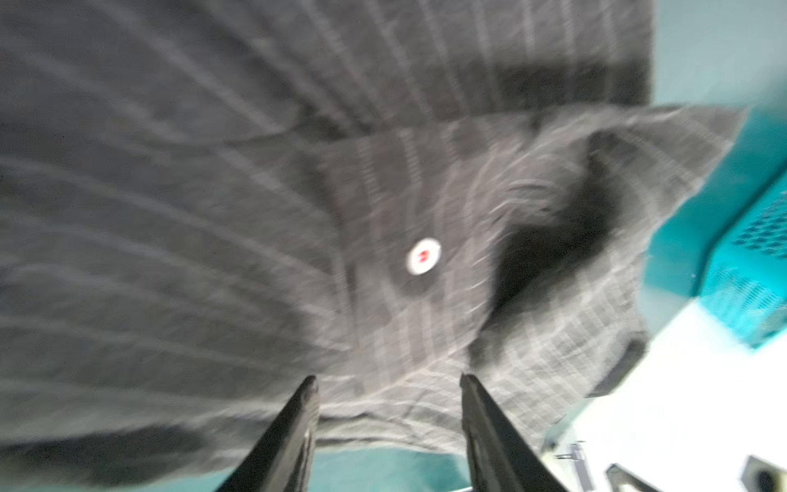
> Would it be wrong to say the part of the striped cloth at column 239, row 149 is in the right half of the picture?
yes
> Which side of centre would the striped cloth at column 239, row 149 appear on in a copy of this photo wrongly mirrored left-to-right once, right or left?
right
